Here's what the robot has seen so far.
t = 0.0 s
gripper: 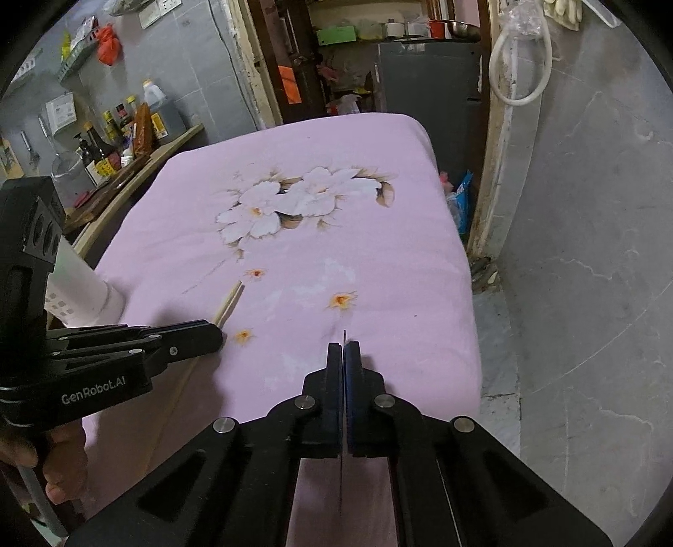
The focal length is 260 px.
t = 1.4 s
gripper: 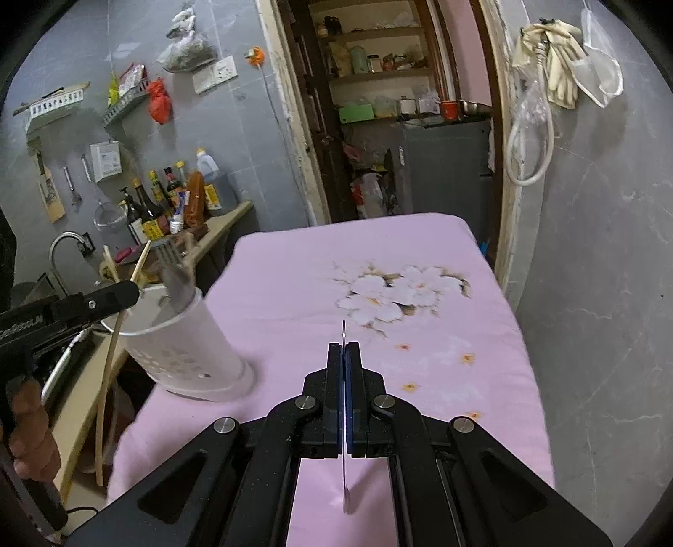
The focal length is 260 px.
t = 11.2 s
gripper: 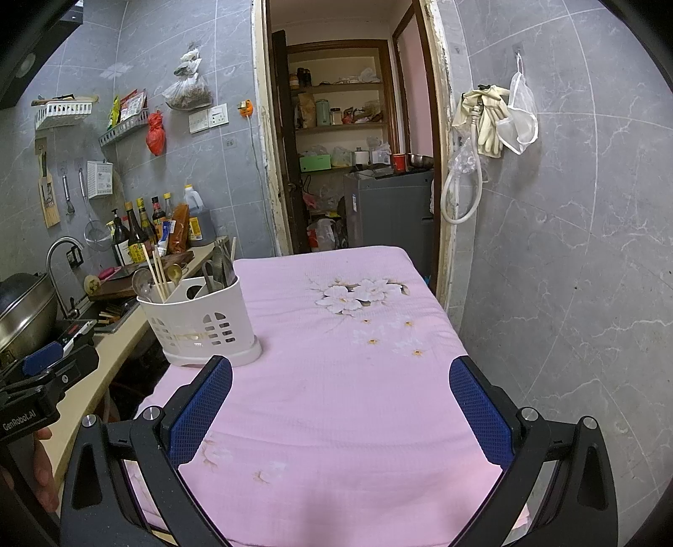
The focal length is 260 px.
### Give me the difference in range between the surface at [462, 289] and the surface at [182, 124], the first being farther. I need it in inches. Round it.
16in

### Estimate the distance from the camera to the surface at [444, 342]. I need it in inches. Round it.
14in

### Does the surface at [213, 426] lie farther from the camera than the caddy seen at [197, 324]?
no

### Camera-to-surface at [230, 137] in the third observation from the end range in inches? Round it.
28in

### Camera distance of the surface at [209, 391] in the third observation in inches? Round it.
3in

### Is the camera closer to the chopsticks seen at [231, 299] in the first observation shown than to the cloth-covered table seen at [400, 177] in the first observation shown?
yes

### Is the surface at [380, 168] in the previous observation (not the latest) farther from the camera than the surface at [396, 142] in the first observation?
yes

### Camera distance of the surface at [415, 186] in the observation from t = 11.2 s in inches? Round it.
51in

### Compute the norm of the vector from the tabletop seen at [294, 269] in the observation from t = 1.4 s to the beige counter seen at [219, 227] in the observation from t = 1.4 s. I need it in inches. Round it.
17in

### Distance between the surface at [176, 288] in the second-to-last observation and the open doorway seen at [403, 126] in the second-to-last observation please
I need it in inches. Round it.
48in

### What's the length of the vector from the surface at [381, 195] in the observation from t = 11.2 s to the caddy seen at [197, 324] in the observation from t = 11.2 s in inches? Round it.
47in

